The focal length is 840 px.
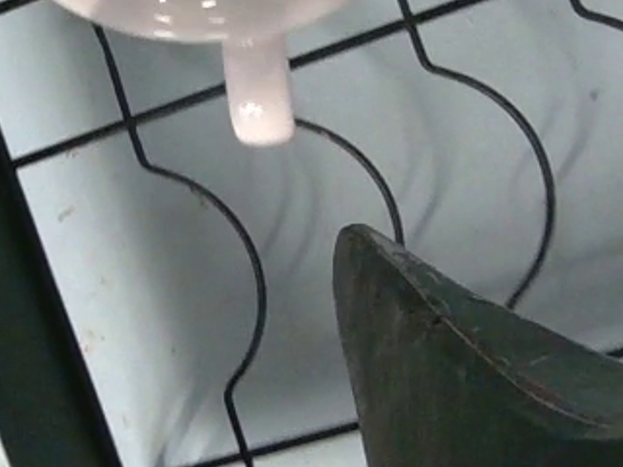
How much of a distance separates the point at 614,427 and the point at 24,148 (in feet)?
0.609

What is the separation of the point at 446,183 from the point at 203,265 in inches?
2.63

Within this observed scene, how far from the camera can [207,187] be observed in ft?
0.729

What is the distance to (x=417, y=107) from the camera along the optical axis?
0.220 metres

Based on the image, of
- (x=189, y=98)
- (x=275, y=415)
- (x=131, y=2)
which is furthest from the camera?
(x=275, y=415)

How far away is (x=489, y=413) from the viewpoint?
3.32 inches

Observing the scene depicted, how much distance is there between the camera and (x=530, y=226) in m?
0.228

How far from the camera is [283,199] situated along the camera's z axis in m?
0.224

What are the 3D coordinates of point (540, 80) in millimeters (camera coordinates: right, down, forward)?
(56, -39, 219)

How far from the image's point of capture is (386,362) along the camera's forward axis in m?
0.120

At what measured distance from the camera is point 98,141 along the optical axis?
220 millimetres

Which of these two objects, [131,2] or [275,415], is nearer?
[131,2]

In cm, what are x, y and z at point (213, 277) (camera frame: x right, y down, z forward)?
(-2.7, 1.2, 22.9)

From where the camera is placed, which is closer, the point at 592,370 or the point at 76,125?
the point at 592,370

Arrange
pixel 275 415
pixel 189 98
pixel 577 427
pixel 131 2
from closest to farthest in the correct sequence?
pixel 577 427 < pixel 131 2 < pixel 189 98 < pixel 275 415

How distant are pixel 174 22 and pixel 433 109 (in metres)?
0.088

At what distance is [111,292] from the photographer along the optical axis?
0.759ft

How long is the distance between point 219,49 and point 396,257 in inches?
4.34

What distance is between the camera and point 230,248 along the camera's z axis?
0.744 ft

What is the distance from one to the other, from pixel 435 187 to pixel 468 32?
0.040 meters

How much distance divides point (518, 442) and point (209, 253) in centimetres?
15.6

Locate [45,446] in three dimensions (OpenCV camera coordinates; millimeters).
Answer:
(-58, 46, 180)

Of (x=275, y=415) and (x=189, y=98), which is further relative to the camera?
(x=275, y=415)
